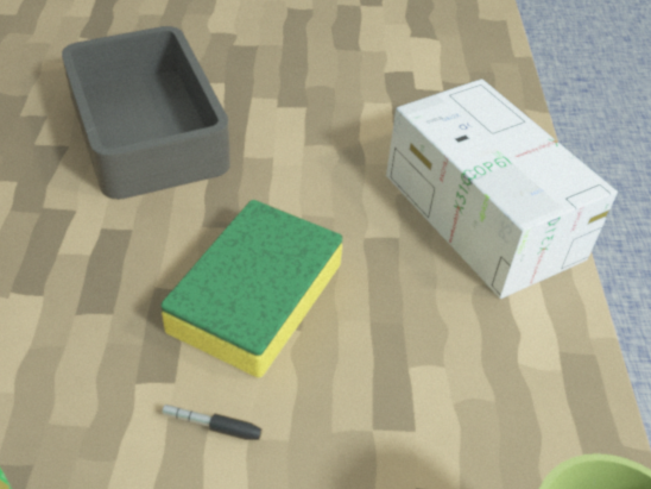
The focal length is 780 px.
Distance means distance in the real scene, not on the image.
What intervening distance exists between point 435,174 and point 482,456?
19.3 cm

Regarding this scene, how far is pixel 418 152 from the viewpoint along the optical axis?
1.797 ft

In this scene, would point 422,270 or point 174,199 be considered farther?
point 174,199

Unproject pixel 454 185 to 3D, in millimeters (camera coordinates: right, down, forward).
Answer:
(85, -39, 523)

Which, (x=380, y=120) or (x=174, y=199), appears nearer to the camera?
(x=174, y=199)

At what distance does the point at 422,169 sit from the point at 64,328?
0.264 meters

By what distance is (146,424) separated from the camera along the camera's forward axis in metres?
0.442

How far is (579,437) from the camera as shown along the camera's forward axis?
1.489 feet

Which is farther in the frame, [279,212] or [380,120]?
[380,120]

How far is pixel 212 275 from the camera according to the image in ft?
1.588

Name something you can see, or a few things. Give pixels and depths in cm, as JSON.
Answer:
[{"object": "plug", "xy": [216, 422], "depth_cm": 43.4}, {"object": "box", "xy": [497, 186], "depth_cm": 50.1}, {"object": "tray", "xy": [144, 107], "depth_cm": 64.0}, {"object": "sponge", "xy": [252, 287], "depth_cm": 47.9}]

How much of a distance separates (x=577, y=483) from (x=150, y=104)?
451 millimetres

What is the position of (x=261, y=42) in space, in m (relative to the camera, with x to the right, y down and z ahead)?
(-0.059, -0.187, 0.721)

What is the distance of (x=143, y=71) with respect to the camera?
66.8 centimetres

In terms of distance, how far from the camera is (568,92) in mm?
1945

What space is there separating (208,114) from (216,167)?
0.046 metres

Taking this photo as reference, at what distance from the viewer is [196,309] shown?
46.5cm

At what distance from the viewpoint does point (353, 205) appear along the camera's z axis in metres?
0.576
